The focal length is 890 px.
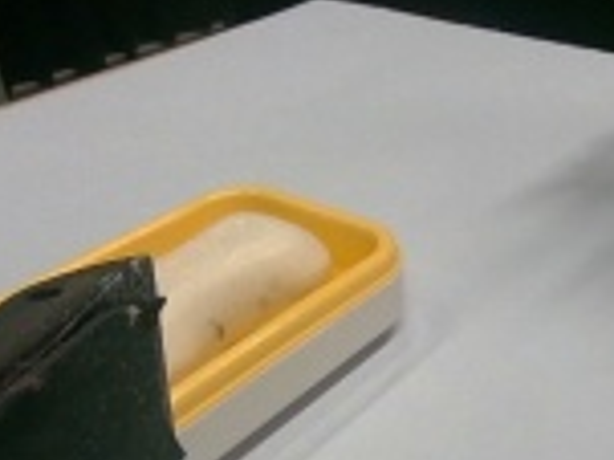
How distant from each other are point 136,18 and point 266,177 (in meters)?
1.930

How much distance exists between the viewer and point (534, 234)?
0.381 meters

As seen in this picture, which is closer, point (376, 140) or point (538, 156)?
point (538, 156)

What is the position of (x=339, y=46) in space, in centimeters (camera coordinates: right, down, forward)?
(2.6, -12.8, 63.6)

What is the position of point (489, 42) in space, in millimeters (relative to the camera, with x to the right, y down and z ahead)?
(129, -133, 618)

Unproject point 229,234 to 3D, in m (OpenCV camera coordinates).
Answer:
(-0.025, 0.002, 0.321)

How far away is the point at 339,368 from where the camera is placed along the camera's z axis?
0.314 m

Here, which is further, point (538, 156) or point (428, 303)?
point (538, 156)

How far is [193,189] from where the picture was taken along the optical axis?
0.456 m

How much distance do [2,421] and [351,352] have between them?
23.6 centimetres

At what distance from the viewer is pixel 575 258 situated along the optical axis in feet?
1.176

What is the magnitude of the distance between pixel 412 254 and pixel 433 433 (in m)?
0.113

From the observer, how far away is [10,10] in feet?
6.974

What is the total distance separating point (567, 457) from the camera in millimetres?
259

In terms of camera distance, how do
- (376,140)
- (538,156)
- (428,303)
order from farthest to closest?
1. (376,140)
2. (538,156)
3. (428,303)

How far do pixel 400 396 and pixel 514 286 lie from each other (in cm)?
7.9

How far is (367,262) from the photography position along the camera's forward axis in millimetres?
306

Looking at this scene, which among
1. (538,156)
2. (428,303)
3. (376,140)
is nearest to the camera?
(428,303)

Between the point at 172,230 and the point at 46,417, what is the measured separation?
27.3cm

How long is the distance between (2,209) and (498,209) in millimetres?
234

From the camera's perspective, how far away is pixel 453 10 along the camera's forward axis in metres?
0.949

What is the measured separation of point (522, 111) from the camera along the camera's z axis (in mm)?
503
